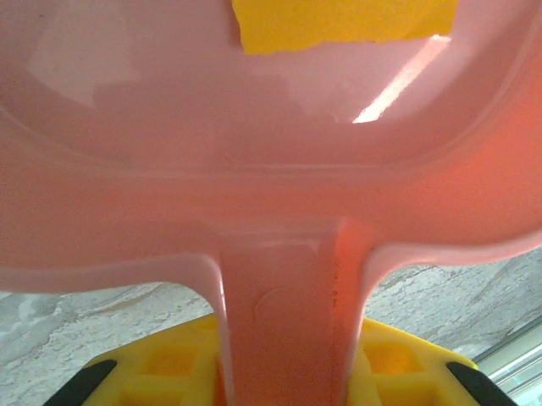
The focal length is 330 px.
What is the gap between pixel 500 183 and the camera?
0.237 feet

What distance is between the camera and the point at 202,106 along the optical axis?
0.253ft

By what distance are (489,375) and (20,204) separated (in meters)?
0.263

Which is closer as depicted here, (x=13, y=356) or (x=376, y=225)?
(x=376, y=225)

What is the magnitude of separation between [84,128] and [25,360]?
8.8 cm

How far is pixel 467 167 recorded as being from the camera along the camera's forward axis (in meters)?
0.078

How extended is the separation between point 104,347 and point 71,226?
73 millimetres

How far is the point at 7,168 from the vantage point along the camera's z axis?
6.7cm

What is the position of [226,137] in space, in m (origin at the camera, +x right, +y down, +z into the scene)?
(-0.012, -0.016, 0.080)

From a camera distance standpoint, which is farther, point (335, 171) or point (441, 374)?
point (335, 171)

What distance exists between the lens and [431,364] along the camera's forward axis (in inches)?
2.50

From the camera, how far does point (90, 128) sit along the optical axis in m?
0.075

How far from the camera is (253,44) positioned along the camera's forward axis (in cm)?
7.2

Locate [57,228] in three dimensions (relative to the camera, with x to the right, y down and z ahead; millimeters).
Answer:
(-40, 5, 61)

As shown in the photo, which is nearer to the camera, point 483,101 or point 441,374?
point 441,374

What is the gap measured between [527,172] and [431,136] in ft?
0.073

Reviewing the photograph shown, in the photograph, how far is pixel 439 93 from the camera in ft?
0.273

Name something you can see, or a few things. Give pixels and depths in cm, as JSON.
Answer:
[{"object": "pan floor", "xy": [169, 94], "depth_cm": 7.5}, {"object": "orange-yellow scrap", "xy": [343, 21], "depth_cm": 7.3}]
